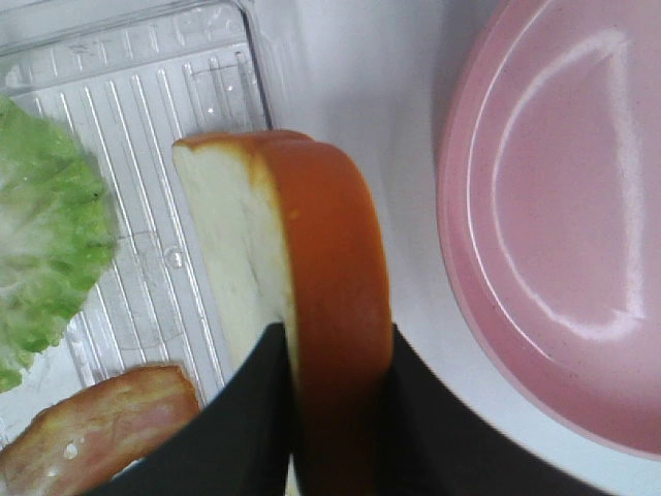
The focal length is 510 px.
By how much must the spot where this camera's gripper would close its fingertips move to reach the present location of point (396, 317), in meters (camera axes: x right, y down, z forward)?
(0.030, 0.009, 0.102)

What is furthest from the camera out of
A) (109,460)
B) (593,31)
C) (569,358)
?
(109,460)

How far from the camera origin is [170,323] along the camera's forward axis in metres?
0.231

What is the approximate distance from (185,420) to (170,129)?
0.131 metres

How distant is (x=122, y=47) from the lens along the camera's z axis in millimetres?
206

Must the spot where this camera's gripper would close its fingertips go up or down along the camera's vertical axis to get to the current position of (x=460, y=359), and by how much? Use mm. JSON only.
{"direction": "down", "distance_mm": 27}

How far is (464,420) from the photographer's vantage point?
0.078 meters

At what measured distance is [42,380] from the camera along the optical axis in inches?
9.57

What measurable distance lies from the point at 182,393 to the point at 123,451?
1.49 inches

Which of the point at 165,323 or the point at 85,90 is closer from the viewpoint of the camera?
the point at 85,90

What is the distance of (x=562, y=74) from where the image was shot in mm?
188

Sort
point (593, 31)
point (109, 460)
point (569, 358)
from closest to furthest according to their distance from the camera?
point (593, 31), point (569, 358), point (109, 460)

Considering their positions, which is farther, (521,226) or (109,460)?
(109,460)

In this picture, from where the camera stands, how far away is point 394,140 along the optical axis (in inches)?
8.12

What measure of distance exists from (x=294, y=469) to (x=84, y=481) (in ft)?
0.576

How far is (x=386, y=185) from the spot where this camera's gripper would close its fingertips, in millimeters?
105

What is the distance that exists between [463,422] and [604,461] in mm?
199

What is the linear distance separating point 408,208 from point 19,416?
21.2 centimetres

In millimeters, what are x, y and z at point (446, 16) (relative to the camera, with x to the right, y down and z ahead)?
(45, -79, 195)

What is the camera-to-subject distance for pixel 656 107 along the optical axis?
0.190 m

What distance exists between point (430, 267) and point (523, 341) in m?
0.047

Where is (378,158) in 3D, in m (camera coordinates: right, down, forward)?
(0.021, -0.027, 0.208)

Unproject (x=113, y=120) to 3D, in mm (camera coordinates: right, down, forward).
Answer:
(-89, -44, 213)

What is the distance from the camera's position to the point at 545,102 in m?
0.191

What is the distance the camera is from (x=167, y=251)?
22.4 centimetres

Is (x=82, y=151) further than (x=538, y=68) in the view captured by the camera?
Yes

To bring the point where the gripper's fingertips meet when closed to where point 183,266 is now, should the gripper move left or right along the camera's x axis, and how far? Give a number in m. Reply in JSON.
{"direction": "left", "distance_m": 0.064}
